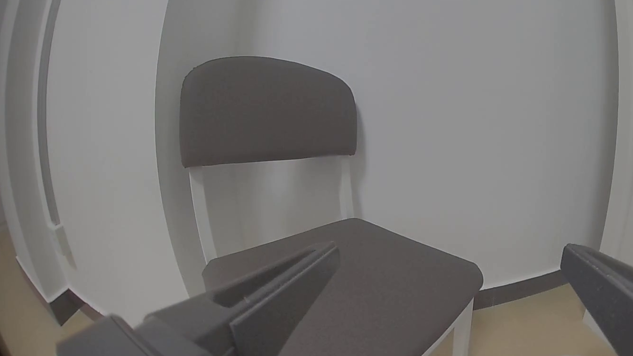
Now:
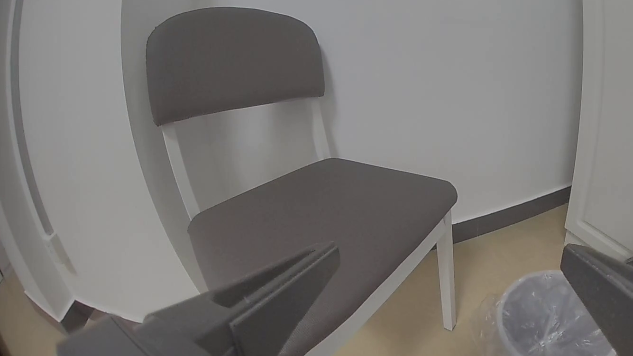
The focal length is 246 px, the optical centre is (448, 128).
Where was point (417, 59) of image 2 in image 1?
[450, 127]
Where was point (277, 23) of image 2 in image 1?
[316, 80]
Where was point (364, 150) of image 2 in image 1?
[387, 212]
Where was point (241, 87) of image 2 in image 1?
[273, 141]
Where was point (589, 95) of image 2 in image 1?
[620, 173]
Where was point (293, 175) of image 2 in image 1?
[315, 233]
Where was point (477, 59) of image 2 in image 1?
[509, 129]
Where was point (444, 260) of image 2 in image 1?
[460, 338]
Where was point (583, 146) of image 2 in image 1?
[612, 224]
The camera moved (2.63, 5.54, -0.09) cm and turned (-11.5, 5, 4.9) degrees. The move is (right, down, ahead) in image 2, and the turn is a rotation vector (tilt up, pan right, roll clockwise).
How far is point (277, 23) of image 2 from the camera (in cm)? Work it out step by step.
Same point in image 1: (316, 80)
Lens distortion: too large to triangulate
Estimated depth ≈ 45.2 cm
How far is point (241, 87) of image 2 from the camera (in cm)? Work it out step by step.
Same point in image 1: (273, 141)
Lens distortion: too large to triangulate
Estimated depth ≈ 38.7 cm
